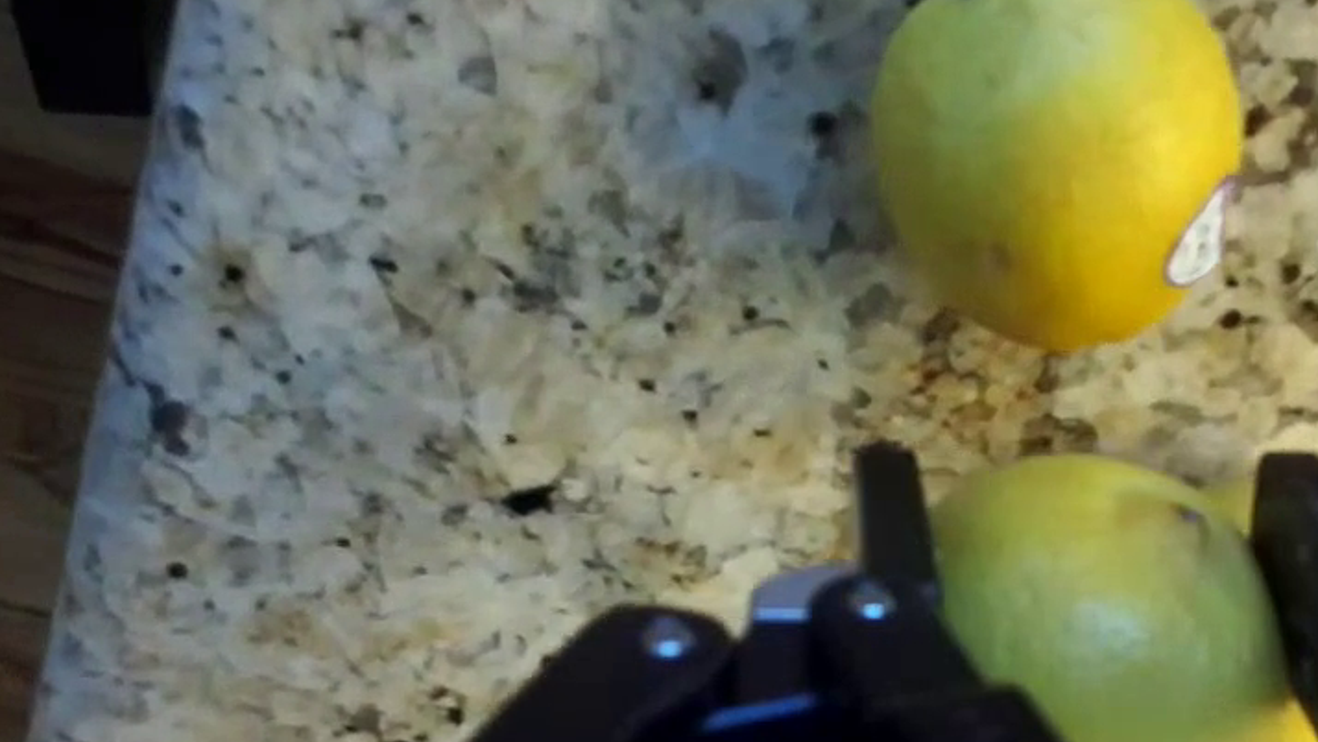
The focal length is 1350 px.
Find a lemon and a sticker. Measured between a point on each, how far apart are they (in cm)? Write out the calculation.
Lemon: at (1051, 115), depth ≈ 19.2 cm
Sticker: at (1206, 235), depth ≈ 20.9 cm
Offset across the image ≈ 3.0 cm
Depth offset = 20.9 - 19.2 = 1.7 cm
Straight-line distance = √(offset across the image² + depth offset²) = √(3.0² + 1.7²) = 3.4 cm
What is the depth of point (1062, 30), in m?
0.193
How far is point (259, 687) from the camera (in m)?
0.286
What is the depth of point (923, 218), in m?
0.208
